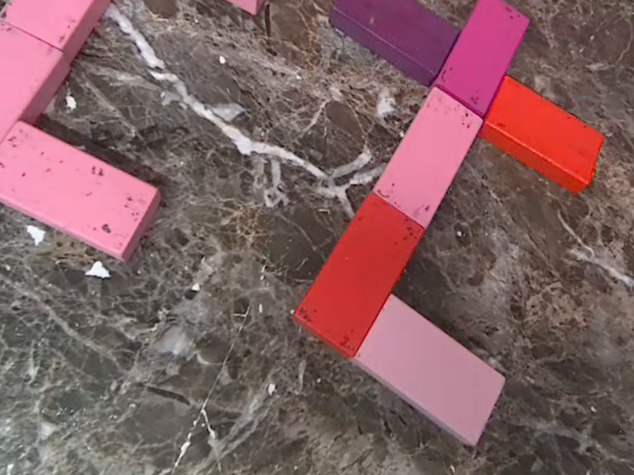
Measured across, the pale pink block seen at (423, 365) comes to 3.0 centimeters.
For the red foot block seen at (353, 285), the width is 3.0 centimeters.
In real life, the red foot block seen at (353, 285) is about 5.9 centimeters long.
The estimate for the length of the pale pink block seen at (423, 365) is 6.0 centimeters.
